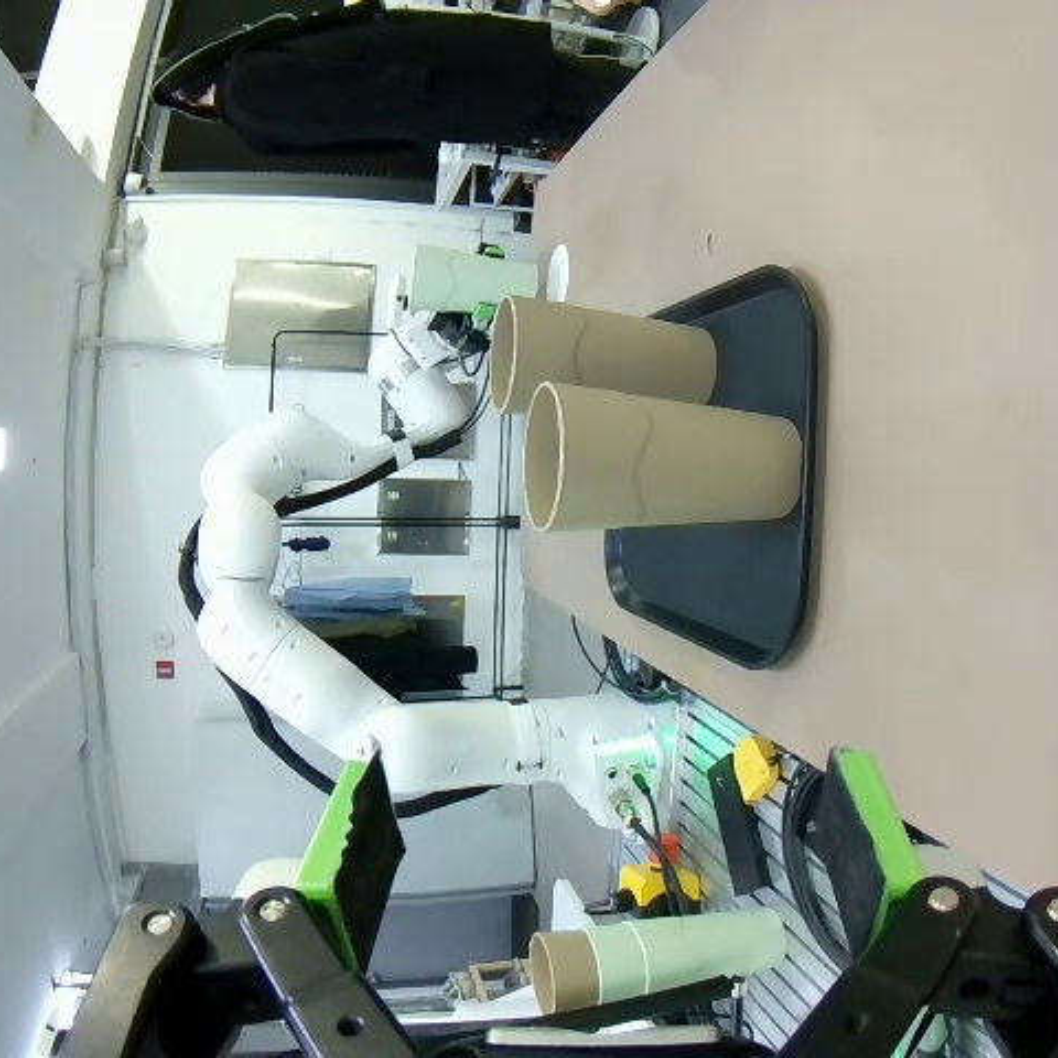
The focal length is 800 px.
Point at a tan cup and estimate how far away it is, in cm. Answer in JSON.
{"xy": [545, 340], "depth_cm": 55.2}
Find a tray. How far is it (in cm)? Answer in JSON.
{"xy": [721, 585], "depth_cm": 58.0}
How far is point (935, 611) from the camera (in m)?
0.369
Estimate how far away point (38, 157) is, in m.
2.698
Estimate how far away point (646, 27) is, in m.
2.517
